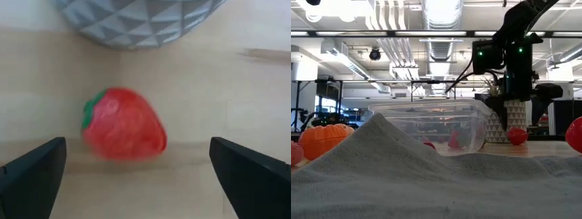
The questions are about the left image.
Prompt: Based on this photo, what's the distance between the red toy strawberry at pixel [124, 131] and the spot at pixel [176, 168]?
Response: 0.065 m

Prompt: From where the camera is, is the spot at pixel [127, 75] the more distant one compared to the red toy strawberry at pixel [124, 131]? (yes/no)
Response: yes

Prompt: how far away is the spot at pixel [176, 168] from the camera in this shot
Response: 0.160 m

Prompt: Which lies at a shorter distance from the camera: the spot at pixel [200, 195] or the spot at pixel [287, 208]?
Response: the spot at pixel [287, 208]

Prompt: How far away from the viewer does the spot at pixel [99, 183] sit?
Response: 0.145 m

